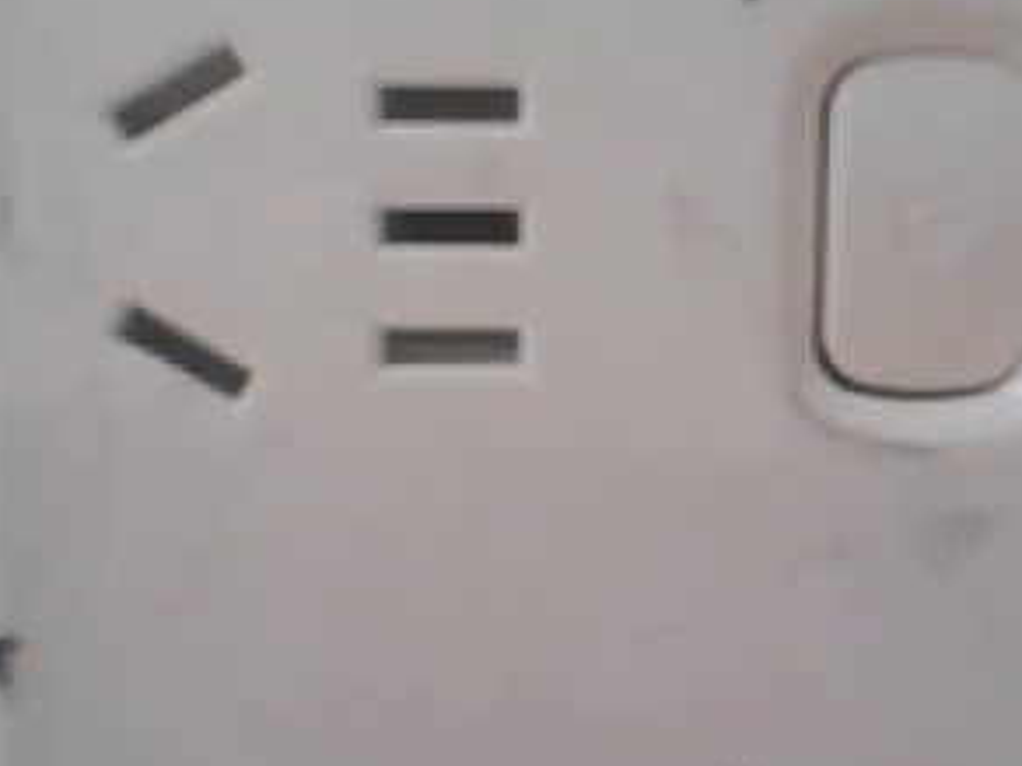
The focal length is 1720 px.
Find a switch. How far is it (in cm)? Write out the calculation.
Position in the image: (932, 218)
Opposite edges: (923, 398), (938, 55)
Size in the image = sqrt((938 - 923)^2 + (398 - 55)^2) = 343 px
Physical size ≈ 1.7 cm
Distance = focal length * physical size / size in the image = 1720 * 1.7 / 343 = 8.5 cm
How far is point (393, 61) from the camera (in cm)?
8.6
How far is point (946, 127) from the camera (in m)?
0.084
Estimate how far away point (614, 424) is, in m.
0.089
